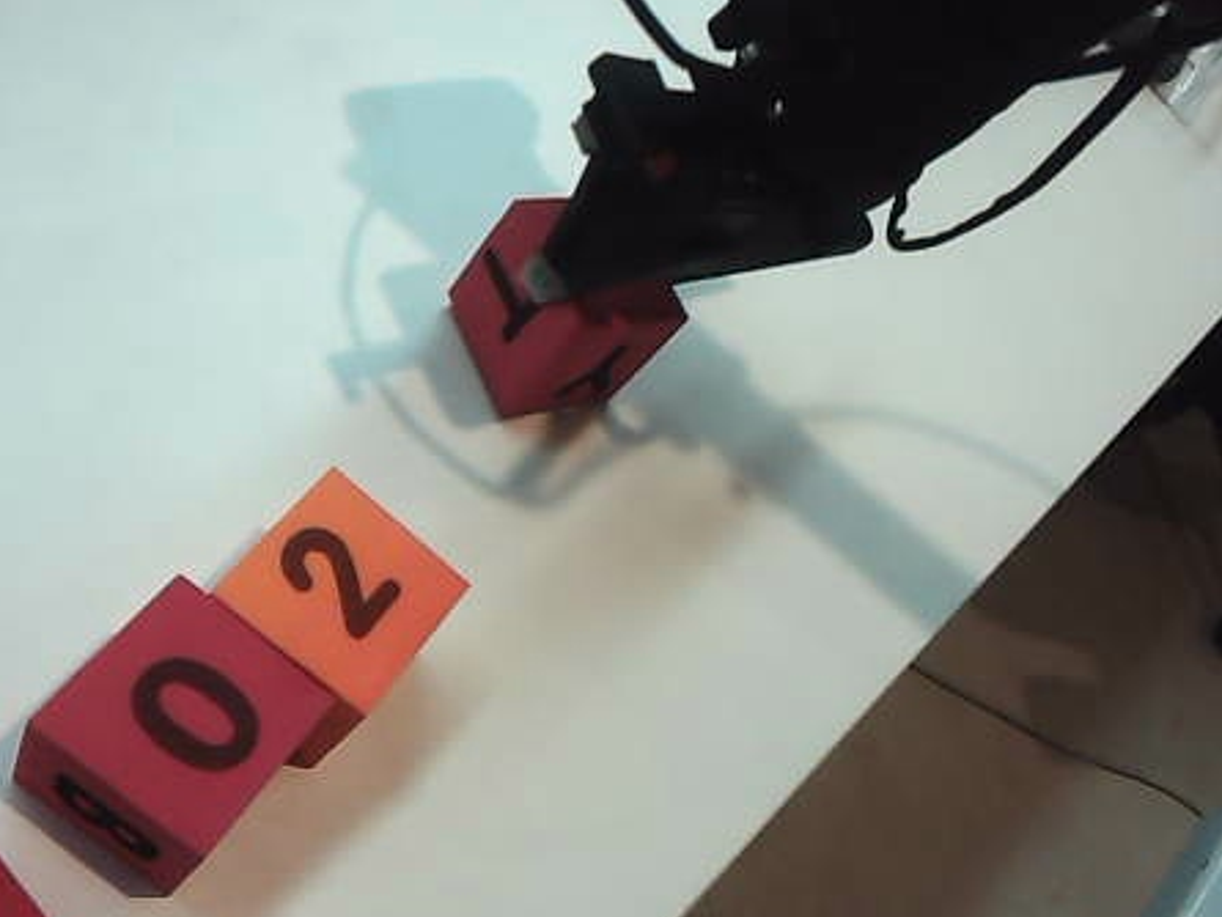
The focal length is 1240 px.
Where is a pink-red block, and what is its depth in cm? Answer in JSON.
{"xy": [155, 748], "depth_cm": 28.8}
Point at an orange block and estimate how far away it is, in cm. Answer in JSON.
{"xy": [339, 583], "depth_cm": 32.1}
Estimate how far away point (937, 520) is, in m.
0.507
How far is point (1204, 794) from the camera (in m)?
1.589
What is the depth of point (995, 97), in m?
0.318
